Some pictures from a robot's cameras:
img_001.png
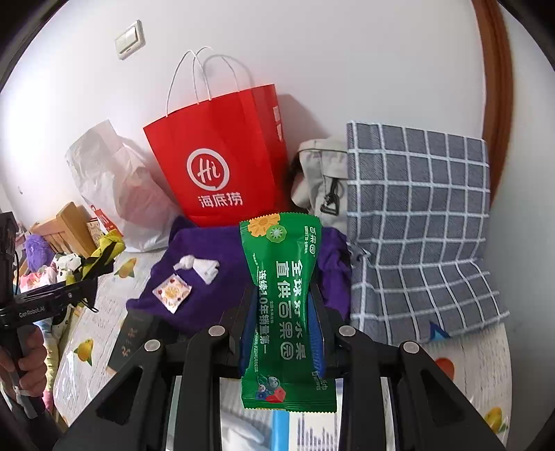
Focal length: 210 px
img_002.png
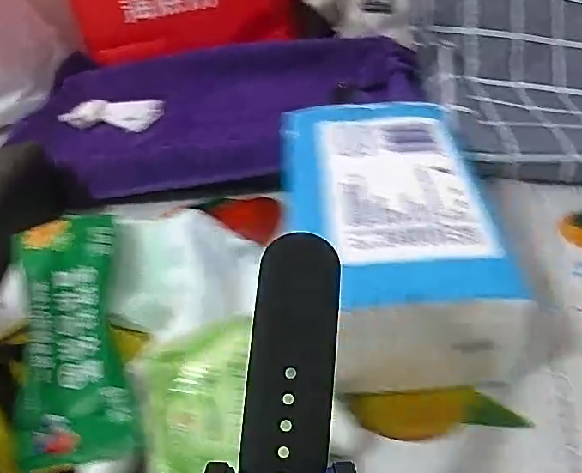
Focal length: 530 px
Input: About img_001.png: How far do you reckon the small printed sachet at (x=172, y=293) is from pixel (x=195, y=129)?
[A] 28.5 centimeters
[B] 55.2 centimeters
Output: [A] 28.5 centimeters
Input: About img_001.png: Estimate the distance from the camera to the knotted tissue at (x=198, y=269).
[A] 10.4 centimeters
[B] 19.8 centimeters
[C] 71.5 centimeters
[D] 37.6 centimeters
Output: [D] 37.6 centimeters
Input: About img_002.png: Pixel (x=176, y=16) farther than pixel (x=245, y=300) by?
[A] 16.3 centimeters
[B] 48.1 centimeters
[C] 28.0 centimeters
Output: [C] 28.0 centimeters
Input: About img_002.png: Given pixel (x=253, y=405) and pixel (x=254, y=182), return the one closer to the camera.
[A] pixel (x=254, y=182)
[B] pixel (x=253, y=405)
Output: [B] pixel (x=253, y=405)
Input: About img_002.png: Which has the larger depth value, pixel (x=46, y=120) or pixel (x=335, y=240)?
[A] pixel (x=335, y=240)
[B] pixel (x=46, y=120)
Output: [B] pixel (x=46, y=120)
